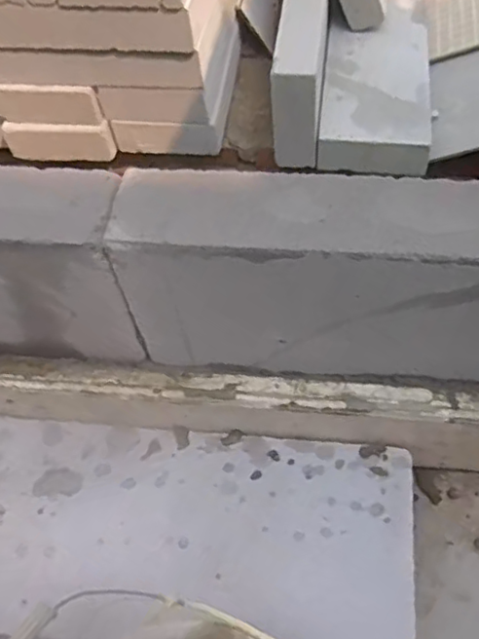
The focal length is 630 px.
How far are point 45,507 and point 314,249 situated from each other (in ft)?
1.16

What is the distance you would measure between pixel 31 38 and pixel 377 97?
0.61 meters

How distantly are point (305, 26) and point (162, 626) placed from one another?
3.127 ft

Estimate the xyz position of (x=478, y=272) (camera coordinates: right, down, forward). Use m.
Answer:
(0.165, -0.033, 0.430)

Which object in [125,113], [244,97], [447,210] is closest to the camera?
[447,210]

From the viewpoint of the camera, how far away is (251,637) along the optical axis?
1.307 feet

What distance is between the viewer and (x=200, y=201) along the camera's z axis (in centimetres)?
47.1

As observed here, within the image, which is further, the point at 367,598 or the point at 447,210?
the point at 367,598

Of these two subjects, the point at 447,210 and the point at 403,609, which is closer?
the point at 447,210

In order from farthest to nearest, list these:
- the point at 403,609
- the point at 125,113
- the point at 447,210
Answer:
1. the point at 125,113
2. the point at 403,609
3. the point at 447,210

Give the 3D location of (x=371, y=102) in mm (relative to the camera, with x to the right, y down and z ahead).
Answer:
(242, -397, 1154)

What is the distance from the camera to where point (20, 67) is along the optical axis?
3.585ft

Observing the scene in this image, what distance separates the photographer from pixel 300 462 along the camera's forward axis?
1.950ft

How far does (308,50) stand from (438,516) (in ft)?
2.48

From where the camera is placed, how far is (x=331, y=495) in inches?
22.52

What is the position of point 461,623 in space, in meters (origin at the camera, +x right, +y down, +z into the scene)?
(0.205, 0.281, 0.572)

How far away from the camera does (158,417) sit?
0.63m

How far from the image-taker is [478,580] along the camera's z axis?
588 mm

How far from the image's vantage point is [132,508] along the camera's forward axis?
1.908 ft

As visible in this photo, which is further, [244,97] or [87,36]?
[244,97]

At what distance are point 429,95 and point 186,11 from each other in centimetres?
48.2

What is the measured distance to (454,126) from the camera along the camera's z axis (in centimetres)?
110.3

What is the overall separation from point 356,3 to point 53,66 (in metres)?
0.59
